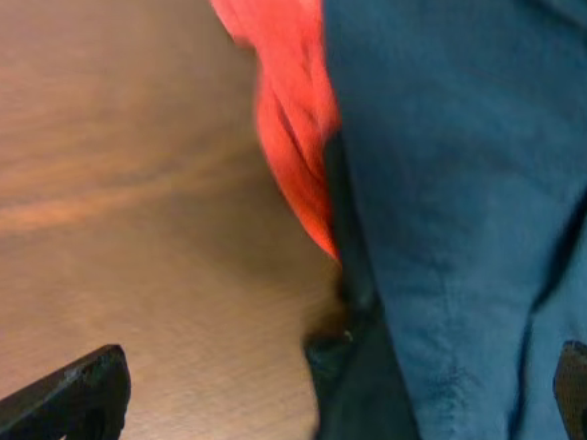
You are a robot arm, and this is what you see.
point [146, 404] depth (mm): 250
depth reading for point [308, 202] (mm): 281
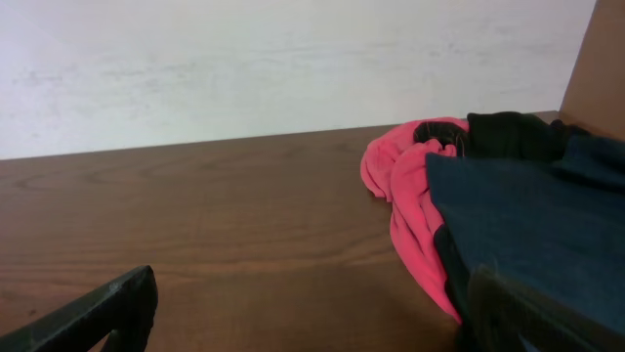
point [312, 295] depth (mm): 294
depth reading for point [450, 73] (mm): 588
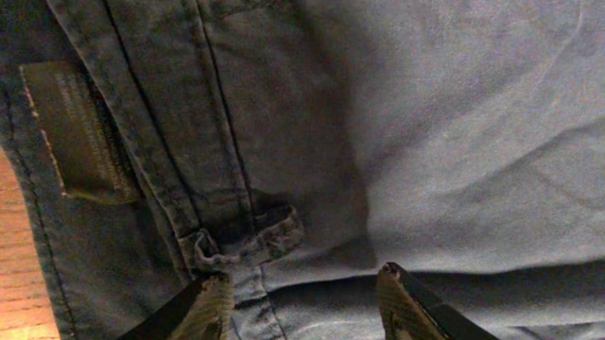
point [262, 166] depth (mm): 96
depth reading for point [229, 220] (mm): 96
